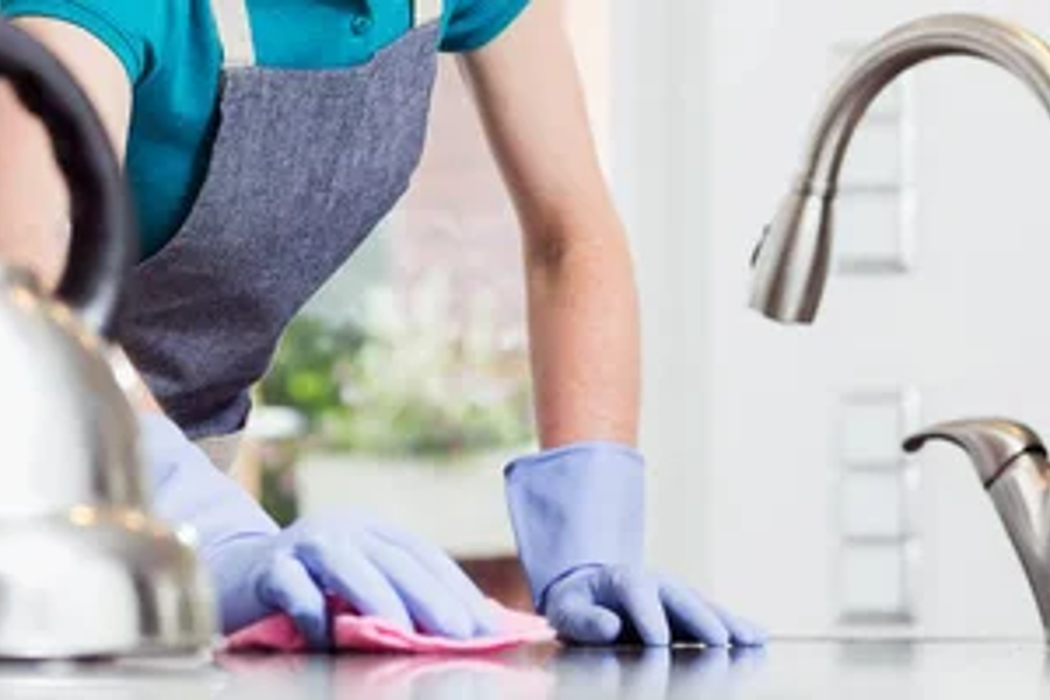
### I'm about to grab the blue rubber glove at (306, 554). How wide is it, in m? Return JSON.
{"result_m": 0.09}

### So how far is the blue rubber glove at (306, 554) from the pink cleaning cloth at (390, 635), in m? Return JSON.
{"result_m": 0.09}

